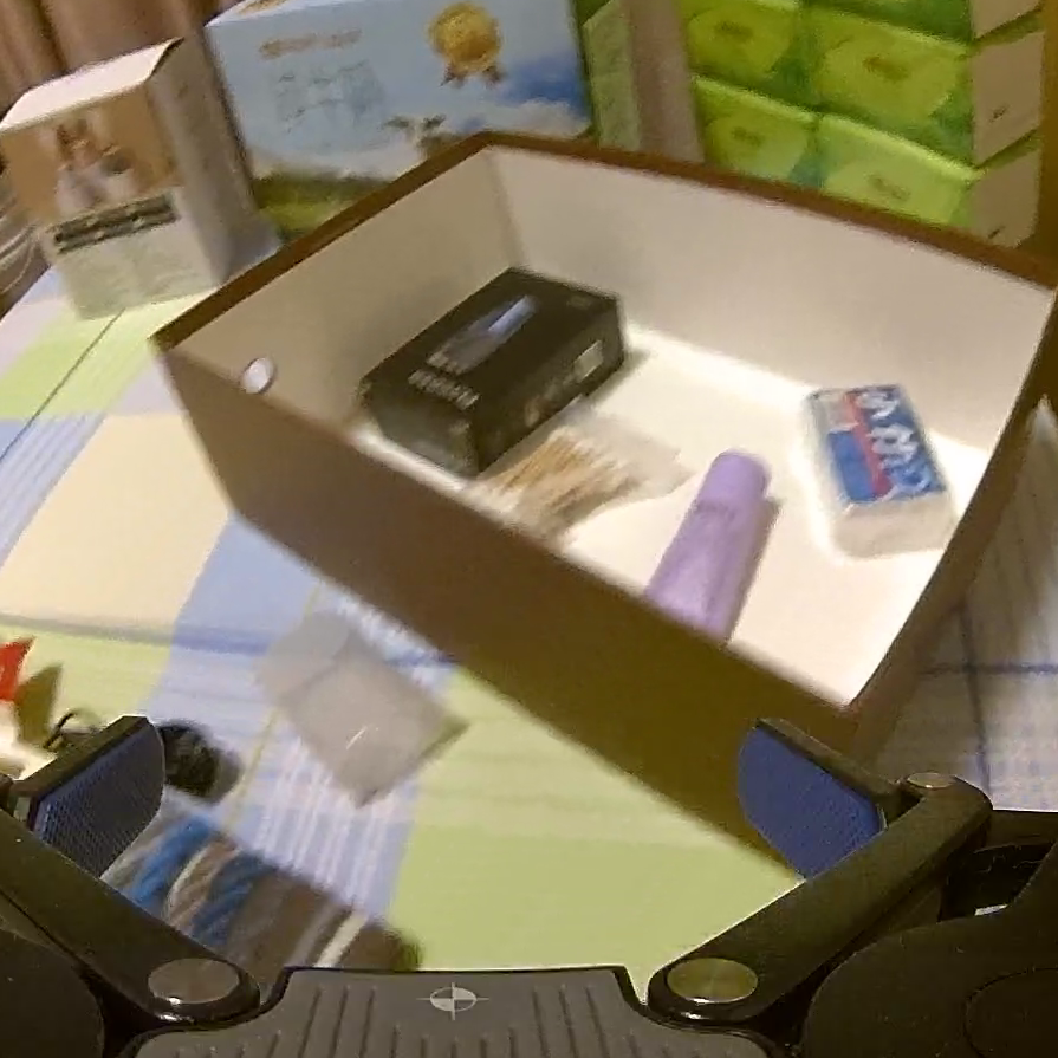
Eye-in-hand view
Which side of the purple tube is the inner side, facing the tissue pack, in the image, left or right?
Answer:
right
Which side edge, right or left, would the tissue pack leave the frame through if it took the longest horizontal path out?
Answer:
left
